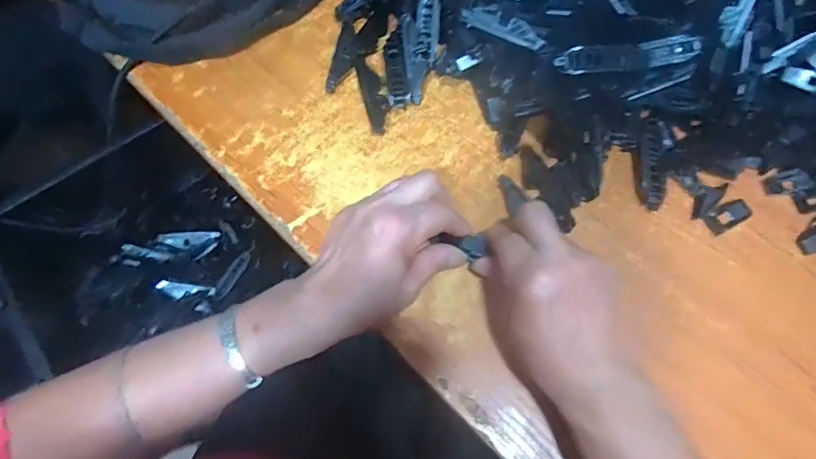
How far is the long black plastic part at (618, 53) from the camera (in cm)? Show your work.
Opposite edges: (553, 65), (701, 48)
Real size ~ 11.7 cm
Size in pixels = sqrt((701 - 553)**2 + (65 - 48)**2) = 149 px
Focal length ~ 470 px
Distance from the camera = focal length * real size / size in pixels = 470 * 11.7 / 149 = 36.9 cm
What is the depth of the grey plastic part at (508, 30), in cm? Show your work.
Opposite edges: (462, 11), (545, 42)
Real size ~ 7.4 cm
Size in pixels = sqrt((545 - 462)**2 + (42 - 11)**2) = 89 px
Distance from the camera = focal length * real size / size in pixels = 470 * 7.4 / 89 = 39.1 cm
